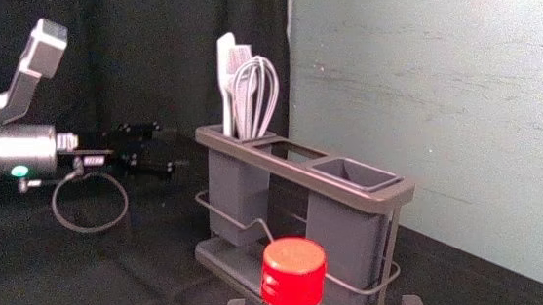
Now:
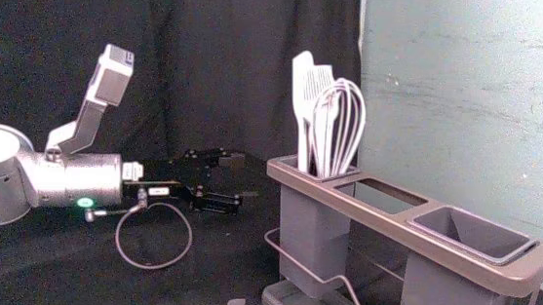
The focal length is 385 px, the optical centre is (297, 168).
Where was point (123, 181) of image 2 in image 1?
[58, 151]
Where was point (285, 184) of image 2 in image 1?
[211, 148]
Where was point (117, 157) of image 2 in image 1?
[51, 128]
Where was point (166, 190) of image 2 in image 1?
[101, 159]
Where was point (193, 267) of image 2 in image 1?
[129, 232]
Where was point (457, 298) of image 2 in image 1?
[344, 224]
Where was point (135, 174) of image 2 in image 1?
[70, 145]
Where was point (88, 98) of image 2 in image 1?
[21, 70]
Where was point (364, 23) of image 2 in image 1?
[291, 13]
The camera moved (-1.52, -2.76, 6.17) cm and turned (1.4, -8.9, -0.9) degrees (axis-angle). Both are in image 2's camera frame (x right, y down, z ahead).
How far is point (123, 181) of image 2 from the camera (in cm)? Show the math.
In image 1: (58, 151)
Lens distortion: small
Without the rotation = (58, 151) rotated by (-1.4, 8.9, 0.9) degrees = (134, 158)
Disparity in y = 158 - 181 = -23 px
Pixels from centre = 158 - 168 = -10 px
Depth = (focal length × move down - pixels from centre × move ahead) / disparity = (385 × (-2.76) - (-10) × 6.17) / (-23) = (-1062.6 - (-61.7)) / (-23) = -1000.9 / (-23) = 43.5 cm
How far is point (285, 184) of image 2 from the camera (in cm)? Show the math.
In image 1: (211, 148)
Lens distortion: small
Without the rotation = (211, 148) rotated by (-1.4, 8.9, 0.9) degrees = (272, 157)
Disparity in y = 157 - 184 = -27 px
Pixels from centre = 157 - 168 = -11 px
Depth = (focal length × move down - pixels from centre × move ahead) / disparity = (385 × (-2.76) - (-11) × 6.17) / (-27) = (-1062.6 - (-67.87)) / (-27) = -994.73 / (-27) = 36.8 cm
